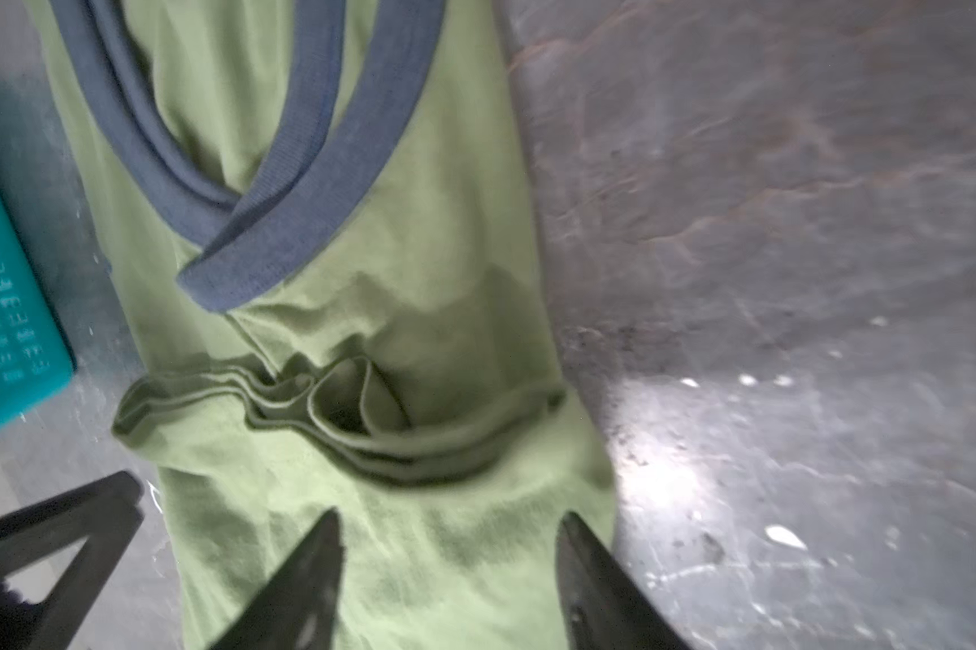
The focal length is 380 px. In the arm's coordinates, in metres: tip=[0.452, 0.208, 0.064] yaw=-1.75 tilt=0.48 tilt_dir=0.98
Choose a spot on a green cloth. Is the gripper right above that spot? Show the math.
Green cloth: pixel (404, 385)
Where the gripper would land: (481, 470)
Error right in the image ≈ -0.031 m
Error up in the image ≈ 0.017 m
Image right, in the arm's axes = (cos(yaw), sin(yaw)) = (cos(-1.75), sin(-1.75)) = (-0.178, -0.984)
Image up, in the arm's axes = (-sin(yaw), cos(yaw)) = (0.984, -0.178)
Move = error right × image right + error up × image up = -0.031 × (-0.178, -0.984) + 0.017 × (0.984, -0.178) = (0.022, 0.027) m
New position = tip + move = (0.452, 0.208) + (0.022, 0.027) = (0.474, 0.235) m
Distance to move = √(0.022² + 0.027²) = 0.035 m
Lined up (within 0.02 m)? 0.035 ≥ 0.02, so no
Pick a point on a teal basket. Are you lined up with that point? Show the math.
Teal basket: pixel (1, 363)
Where the gripper would land: (481, 470)
Error right in the image ≈ -0.306 m
Error up in the image ≈ -0.019 m (measured in the arm's xy plane; from this camera angle, the point appears above the landing spot)
Image right, in the arm's axes = (cos(yaw), sin(yaw)) = (cos(-1.75), sin(-1.75)) = (-0.178, -0.984)
Image up, in the arm's axes = (-sin(yaw), cos(yaw)) = (0.984, -0.178)
Move = error right × image right + error up × image up = -0.306 × (-0.178, -0.984) + (-0.019) × (0.984, -0.178) = (0.036, 0.304) m
New position = tip + move = (0.452, 0.208) + (0.036, 0.304) = (0.488, 0.512) m
Distance to move = √(0.036² + 0.304²) = 0.306 m
Lined up (within 0.02 m)? 0.306 ≥ 0.02, so no
